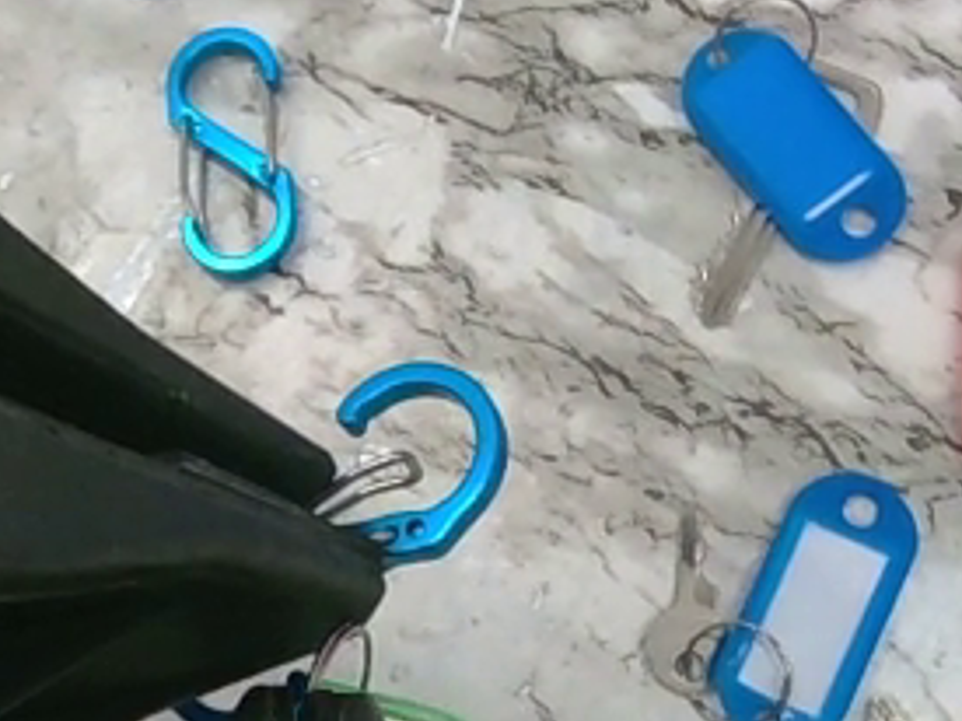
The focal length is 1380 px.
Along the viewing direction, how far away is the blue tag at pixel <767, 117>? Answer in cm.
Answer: 24.3 cm
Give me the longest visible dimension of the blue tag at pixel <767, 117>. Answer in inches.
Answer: 1.9 in
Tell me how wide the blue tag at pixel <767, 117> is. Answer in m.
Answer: 0.022 m
